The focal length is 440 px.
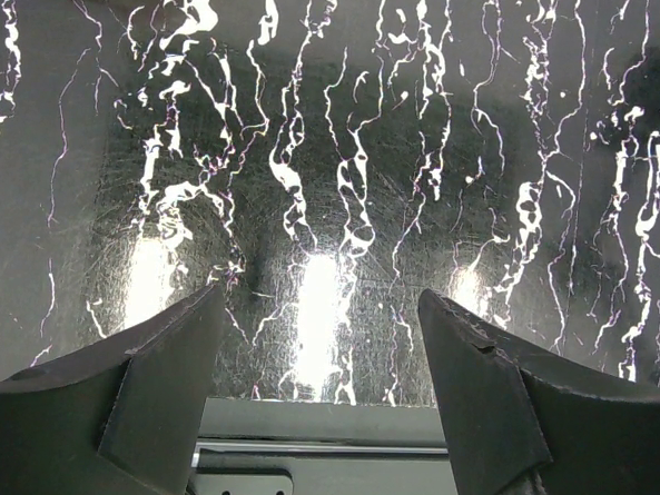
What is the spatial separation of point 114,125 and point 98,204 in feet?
0.193

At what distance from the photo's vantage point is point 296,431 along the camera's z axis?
34.0 cm

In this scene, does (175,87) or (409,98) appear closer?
(175,87)

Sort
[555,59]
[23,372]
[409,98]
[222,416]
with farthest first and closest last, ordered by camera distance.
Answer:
[555,59], [409,98], [222,416], [23,372]

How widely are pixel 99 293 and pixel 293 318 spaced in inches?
5.59

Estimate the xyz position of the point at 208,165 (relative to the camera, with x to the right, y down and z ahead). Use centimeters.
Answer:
(-9.2, -6.2, 32.6)

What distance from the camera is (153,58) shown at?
0.318 meters

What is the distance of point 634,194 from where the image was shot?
0.411 m

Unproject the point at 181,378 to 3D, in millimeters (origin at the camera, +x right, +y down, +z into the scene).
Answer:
(-38, 34, 110)

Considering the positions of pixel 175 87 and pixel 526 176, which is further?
pixel 526 176

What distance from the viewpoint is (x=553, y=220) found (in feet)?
1.284

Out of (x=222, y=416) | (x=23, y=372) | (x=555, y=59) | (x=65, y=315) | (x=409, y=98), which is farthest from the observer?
(x=555, y=59)

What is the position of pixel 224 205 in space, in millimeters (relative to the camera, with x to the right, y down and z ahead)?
(-80, -32, 329)

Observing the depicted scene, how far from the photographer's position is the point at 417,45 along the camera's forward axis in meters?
0.365

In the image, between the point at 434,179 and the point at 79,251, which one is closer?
the point at 79,251

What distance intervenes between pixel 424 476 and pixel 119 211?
321 millimetres

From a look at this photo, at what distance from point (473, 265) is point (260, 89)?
22.7 cm

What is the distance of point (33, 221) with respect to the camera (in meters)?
0.300

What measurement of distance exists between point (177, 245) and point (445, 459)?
0.925ft

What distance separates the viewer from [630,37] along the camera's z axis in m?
0.413

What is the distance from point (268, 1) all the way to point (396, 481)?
39.9 centimetres

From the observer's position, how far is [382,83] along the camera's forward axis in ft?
1.173

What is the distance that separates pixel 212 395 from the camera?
1.068 ft
